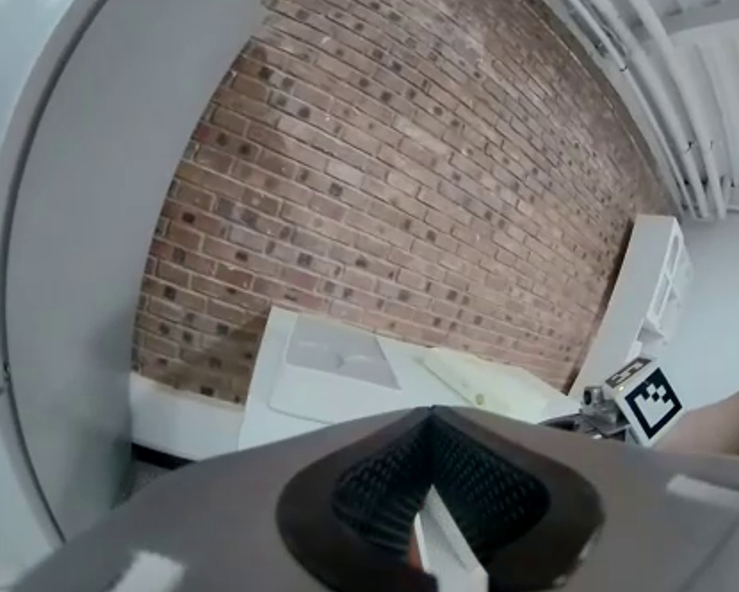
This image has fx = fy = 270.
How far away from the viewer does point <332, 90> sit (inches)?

28.0 inches.

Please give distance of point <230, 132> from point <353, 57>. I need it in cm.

44.3 centimeters.

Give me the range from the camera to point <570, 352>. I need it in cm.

136.7 centimeters.

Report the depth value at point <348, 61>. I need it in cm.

69.1 centimeters.

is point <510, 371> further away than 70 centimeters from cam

Yes.

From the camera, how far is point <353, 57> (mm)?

690 millimeters.

